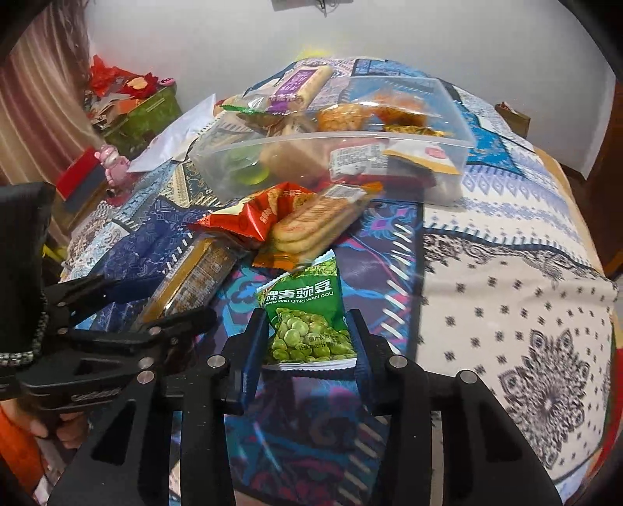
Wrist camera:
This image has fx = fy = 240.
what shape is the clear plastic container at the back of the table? rectangular, open-topped
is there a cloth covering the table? Yes, a patterned cloth covers it.
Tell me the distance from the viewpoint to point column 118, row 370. 7.4 cm, roughly.
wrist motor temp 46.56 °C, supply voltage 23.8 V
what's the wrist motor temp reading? 46.56 °C
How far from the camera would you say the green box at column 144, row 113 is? Roughly 102.1 cm from the viewpoint.
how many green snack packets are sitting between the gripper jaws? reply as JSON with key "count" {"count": 1}
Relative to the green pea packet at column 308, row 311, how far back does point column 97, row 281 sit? That's about 2.9 cm.
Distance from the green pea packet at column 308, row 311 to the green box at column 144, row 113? My estimate is 160.9 cm.
